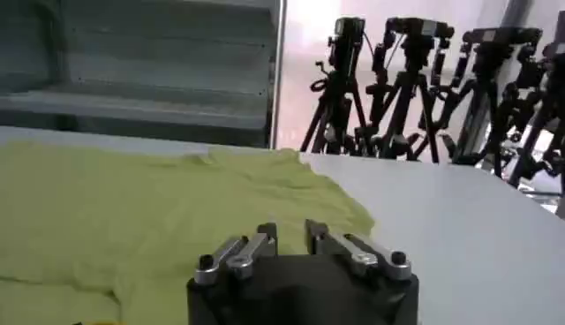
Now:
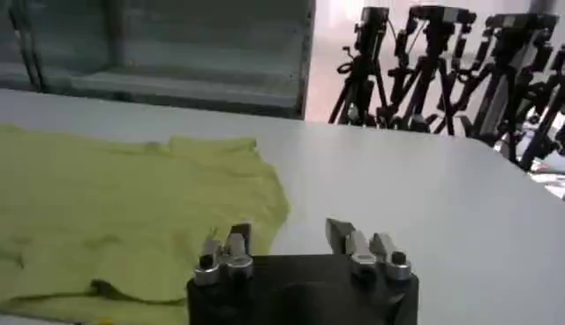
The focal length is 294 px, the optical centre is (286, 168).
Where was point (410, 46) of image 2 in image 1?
[389, 61]
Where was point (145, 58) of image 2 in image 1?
[94, 75]
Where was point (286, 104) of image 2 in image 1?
[254, 126]
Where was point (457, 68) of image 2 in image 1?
[438, 84]
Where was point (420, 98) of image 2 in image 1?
[401, 117]
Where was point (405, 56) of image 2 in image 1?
[383, 72]
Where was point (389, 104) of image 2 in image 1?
[368, 124]
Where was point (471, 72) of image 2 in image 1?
[451, 89]
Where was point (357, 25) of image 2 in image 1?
[330, 38]
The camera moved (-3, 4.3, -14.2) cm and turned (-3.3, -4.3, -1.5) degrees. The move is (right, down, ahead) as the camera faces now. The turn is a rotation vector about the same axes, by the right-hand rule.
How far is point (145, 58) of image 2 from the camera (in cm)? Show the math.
Same point in image 1: (94, 75)
Lens distortion: small
With the camera's turn undone = (94, 75) rotated by (3.3, 4.3, 1.5) degrees = (123, 56)
Shift in x = 123 - 145 = -22 px
Pixels from centre = 123 - 286 = -163 px
Depth = (focal length * move right - pixels from centre * move ahead) / shift = (294 * (-3) - (-163) * (-14.2)) / (-22) = (-882 - 2314.6) / (-22) = -3196.6 / (-22) = 145.3 cm
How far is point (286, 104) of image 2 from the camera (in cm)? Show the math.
Same point in image 1: (254, 126)
Lens distortion: small
With the camera's turn undone = (254, 126) rotated by (3.3, 4.3, 1.5) degrees = (277, 108)
Shift in x = 277 - 286 = -9 px, too small to triangulate
Estimated depth ~ 110.5 cm
